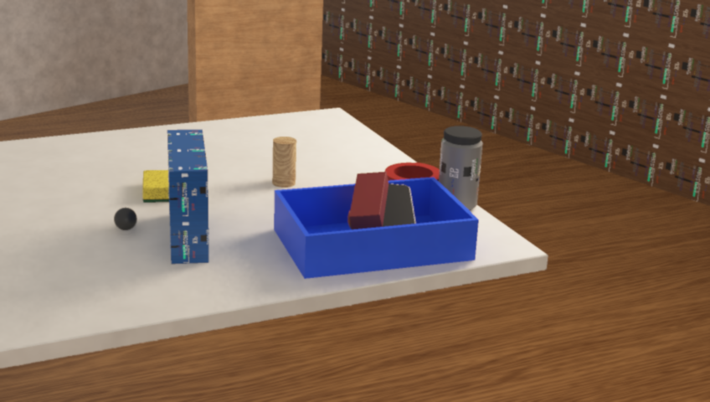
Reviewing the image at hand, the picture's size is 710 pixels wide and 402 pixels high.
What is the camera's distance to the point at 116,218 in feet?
6.062

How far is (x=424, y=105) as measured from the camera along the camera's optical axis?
5745 millimetres

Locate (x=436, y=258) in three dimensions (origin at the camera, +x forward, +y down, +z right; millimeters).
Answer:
(1788, 96, 136)

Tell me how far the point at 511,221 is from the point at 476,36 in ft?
4.380

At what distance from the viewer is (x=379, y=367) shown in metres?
3.294

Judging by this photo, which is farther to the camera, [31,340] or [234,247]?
[234,247]

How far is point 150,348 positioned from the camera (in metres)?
3.337

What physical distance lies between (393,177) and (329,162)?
0.794 feet

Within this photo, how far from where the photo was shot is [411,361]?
3.334 m

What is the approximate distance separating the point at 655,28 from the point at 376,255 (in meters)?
3.255

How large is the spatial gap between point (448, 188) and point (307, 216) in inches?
10.88

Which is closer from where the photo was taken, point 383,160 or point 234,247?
point 234,247

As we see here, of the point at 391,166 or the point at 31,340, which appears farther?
the point at 391,166

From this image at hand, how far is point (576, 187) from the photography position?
478.2 cm

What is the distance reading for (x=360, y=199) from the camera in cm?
180.5

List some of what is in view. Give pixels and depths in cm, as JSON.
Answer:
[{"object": "jar", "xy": [461, 163], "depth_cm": 196.3}, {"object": "box", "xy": [187, 197], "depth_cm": 171.2}]

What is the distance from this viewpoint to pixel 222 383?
3.173 metres

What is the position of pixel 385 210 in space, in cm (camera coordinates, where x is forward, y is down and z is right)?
(184.4, 1.7, 5.3)
